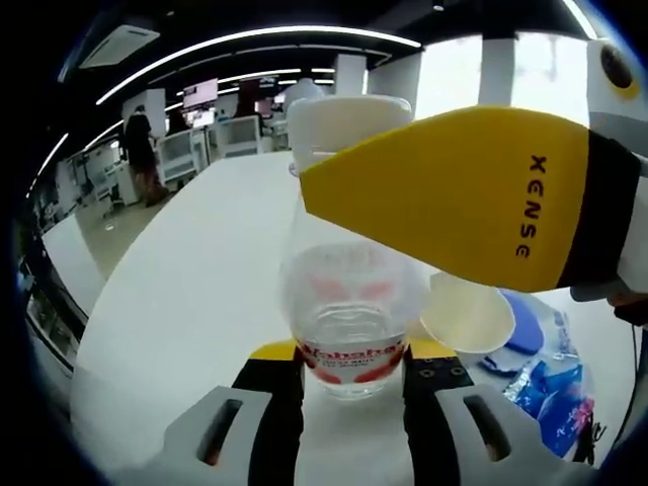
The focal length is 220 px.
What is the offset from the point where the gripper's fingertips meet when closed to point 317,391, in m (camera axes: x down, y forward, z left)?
(0.061, 0.019, 0.019)

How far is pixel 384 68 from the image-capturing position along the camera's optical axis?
12.908 ft

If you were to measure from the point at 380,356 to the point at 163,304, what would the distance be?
0.260 meters

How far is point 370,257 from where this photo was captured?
74mm

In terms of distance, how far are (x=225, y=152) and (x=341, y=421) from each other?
245.1cm

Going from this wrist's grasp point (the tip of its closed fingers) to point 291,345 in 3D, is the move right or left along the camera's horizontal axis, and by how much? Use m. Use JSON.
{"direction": "left", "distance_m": 0.023}

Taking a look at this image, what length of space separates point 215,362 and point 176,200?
47.8 centimetres

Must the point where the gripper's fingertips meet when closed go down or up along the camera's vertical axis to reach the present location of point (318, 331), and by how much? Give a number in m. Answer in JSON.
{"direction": "up", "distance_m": 0.020}

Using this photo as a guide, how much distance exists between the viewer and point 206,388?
0.126 m

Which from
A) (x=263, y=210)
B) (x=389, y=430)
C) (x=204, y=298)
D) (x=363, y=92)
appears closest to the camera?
(x=389, y=430)

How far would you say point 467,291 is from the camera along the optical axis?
0.455 feet

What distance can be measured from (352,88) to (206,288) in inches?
214.75

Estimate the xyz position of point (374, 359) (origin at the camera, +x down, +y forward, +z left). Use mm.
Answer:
(45, 80, -12)

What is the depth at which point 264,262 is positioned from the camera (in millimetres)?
261

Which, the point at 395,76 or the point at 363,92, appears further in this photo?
the point at 363,92

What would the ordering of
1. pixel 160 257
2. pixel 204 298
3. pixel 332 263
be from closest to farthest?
pixel 332 263, pixel 204 298, pixel 160 257

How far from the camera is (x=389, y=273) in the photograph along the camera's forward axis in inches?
2.97

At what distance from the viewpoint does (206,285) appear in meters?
0.222

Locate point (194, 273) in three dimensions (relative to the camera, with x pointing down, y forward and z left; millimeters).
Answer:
(31, 233, 199)

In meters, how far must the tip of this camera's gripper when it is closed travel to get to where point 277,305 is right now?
0.109

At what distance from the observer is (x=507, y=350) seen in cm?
15.8

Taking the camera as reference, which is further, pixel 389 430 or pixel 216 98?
pixel 216 98

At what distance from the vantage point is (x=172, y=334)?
160 mm

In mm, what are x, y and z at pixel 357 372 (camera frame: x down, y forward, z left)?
(53, 83, -6)

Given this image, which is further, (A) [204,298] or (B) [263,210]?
(B) [263,210]

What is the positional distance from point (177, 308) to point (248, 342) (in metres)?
0.107

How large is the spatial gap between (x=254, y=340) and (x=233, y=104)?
18.921 ft
